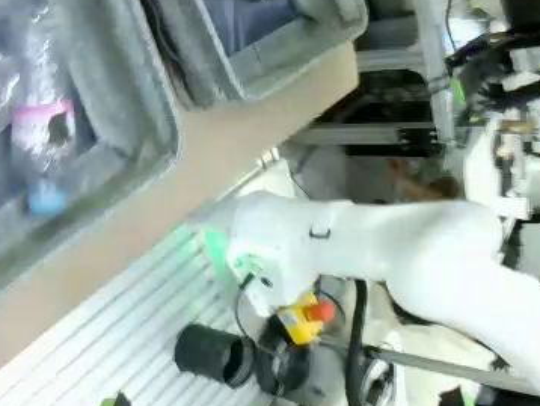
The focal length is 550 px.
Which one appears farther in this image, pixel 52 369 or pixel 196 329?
pixel 196 329

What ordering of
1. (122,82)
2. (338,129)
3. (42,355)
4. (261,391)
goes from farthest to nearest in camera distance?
(338,129), (261,391), (42,355), (122,82)

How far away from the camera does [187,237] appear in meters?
0.810

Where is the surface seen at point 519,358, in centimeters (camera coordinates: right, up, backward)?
(31.8, -18.9, -62.4)

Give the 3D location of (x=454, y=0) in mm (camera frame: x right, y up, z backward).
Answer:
(619, 692, -1698)

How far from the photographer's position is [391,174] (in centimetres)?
254.3

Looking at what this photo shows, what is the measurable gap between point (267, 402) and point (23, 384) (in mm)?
530

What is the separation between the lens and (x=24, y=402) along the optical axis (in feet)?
1.916

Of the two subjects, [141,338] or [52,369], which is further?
[141,338]

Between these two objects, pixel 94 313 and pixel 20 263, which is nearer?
pixel 20 263

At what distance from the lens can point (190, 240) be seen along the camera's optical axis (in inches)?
32.05

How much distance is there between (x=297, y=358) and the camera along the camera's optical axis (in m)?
1.015

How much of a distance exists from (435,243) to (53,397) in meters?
0.511

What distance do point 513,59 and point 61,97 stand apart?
1.239ft

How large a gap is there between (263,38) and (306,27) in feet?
0.292

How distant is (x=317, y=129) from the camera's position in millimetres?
2077

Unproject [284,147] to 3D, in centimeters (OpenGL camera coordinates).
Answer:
(5.7, 22.2, -216.0)

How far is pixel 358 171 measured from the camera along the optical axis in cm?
266.7

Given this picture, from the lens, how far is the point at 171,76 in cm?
56.5

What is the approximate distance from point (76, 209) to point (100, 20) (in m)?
0.167

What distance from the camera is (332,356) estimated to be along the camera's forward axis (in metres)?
1.055

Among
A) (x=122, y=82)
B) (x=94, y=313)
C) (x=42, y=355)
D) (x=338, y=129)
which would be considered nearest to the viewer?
(x=122, y=82)

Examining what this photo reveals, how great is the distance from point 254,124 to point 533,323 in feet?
1.401
